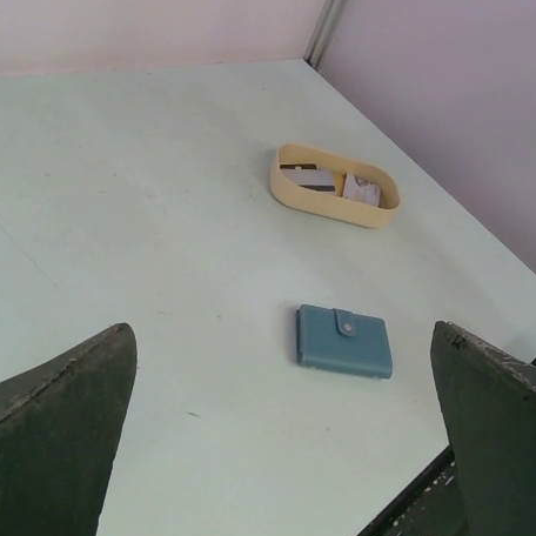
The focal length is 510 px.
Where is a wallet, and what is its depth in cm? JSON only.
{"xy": [342, 341], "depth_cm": 54.8}
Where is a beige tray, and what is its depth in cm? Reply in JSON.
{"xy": [308, 200], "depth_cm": 68.2}
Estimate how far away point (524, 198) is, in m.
0.856
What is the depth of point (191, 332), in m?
0.517
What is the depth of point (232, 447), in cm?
45.4
